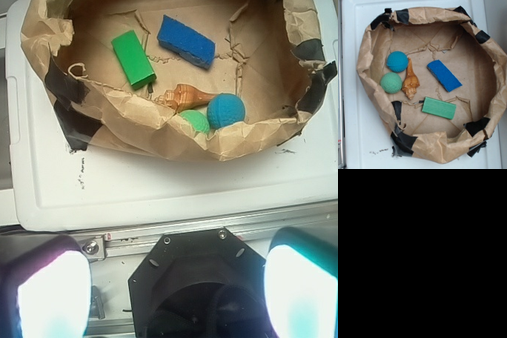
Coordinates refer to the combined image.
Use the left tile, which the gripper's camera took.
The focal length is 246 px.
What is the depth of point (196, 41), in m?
0.27
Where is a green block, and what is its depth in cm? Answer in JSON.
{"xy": [133, 59], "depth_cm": 26.5}
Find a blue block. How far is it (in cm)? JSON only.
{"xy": [186, 41], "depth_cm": 26.9}
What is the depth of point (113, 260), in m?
0.28
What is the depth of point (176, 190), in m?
0.28
